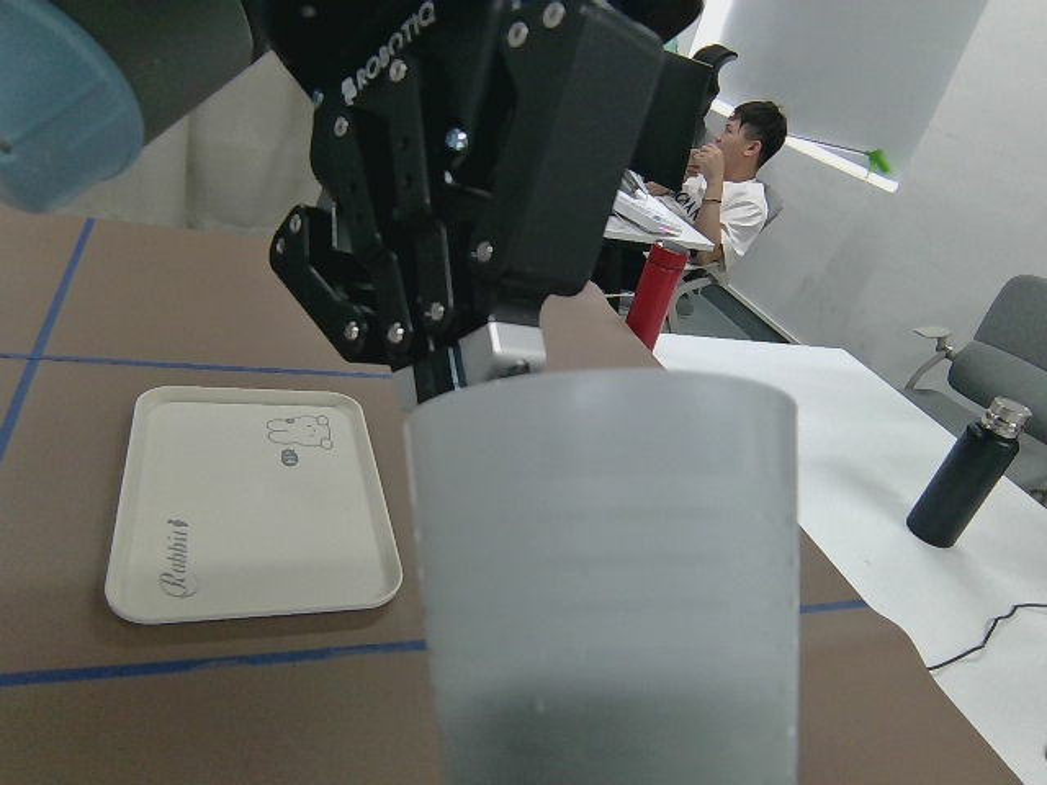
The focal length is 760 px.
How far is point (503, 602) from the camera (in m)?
0.130
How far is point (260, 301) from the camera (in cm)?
101.1
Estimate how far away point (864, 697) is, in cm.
66.1
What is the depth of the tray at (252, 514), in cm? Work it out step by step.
Real size ≈ 22.3 cm
Opposite edges: (119, 508), (380, 489)
Size in the image = √((380 - 119)² + (508 - 489)²) = 262 px
Distance = focal length · real size / size in the image = 760 · 22.3 / 262 = 64.7 cm
